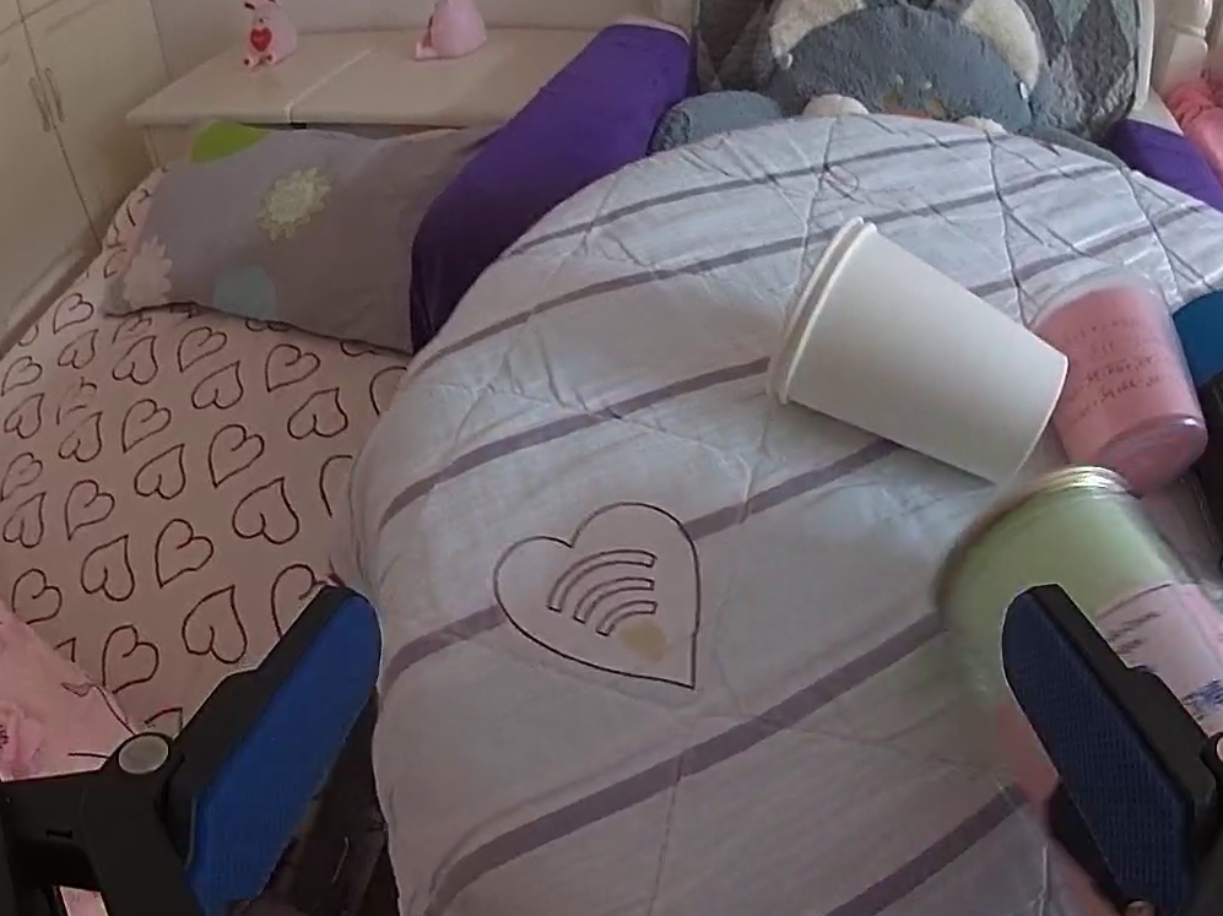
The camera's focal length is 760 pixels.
<question>Horizontally in the camera view, the space between the heart motif seen at (605, 597) and the white paper cup seen at (910, 352) lies on which side of the heart motif seen at (605, 597), left or right?</question>
<answer>Right</answer>
<question>To grab the white paper cup seen at (910, 352) from the side while staying clear of the pink cup seen at (1125, 377), approach from its right or left side, camera's view?</question>
<answer>Left</answer>
<question>Viewed upside down, would the white paper cup seen at (910, 352) look higher in the photo than the heart motif seen at (605, 597)?</question>
<answer>No</answer>
